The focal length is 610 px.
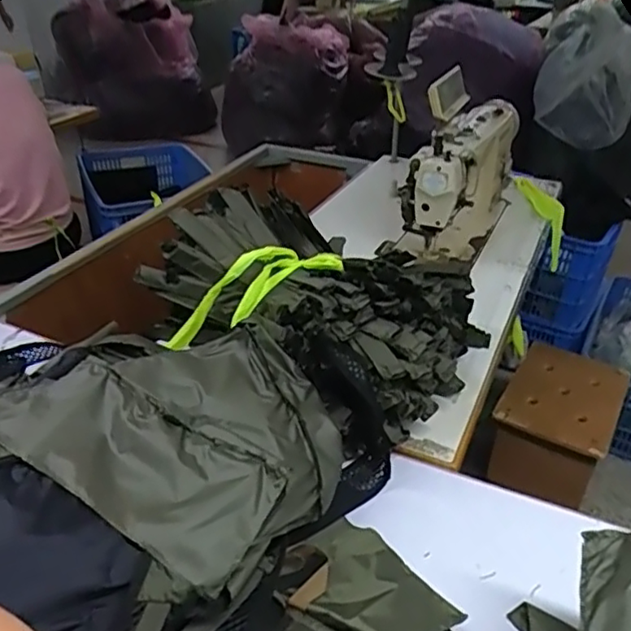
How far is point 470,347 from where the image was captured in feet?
3.323

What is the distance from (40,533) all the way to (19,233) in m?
1.294

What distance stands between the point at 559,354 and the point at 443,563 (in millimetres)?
1003

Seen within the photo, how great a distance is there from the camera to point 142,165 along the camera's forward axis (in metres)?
2.345

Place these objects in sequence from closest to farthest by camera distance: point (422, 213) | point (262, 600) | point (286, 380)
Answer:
point (262, 600), point (286, 380), point (422, 213)

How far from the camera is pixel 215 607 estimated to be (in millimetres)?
553

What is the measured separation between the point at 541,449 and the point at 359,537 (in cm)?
81.5

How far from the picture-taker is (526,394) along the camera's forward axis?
4.667 ft

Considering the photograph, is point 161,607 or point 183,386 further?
point 183,386

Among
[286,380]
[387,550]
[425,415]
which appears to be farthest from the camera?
[425,415]

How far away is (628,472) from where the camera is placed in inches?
72.13

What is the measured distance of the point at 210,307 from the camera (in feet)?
3.112

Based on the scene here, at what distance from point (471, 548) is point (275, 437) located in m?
0.264

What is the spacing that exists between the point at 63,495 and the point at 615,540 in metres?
0.506

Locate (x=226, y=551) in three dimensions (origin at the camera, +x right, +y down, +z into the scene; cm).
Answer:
(-8.2, 21.9, 56.6)

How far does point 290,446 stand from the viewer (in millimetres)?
684

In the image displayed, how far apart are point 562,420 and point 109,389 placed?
104.4 cm

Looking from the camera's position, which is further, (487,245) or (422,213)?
(487,245)

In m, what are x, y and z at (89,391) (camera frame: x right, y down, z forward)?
(-0.248, 0.084, 0.673)

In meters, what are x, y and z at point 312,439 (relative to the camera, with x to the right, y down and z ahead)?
(-0.003, 0.142, 0.701)

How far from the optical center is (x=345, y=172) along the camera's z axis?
6.203 feet

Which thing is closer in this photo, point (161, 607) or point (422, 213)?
point (161, 607)

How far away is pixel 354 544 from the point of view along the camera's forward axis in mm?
693
